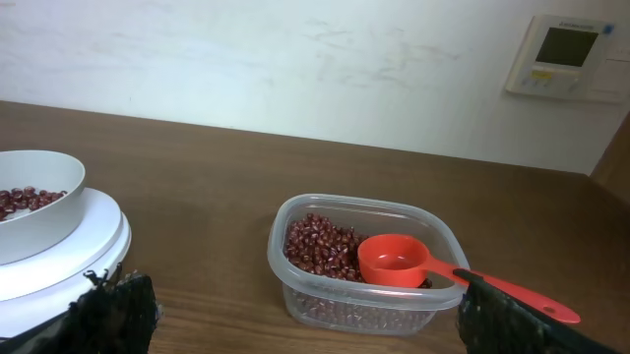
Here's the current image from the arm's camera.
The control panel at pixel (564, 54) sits 53 centimeters from the camera.
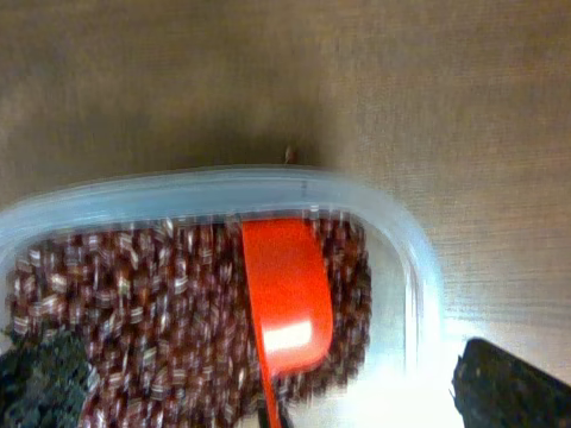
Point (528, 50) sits 18 centimeters from the camera.
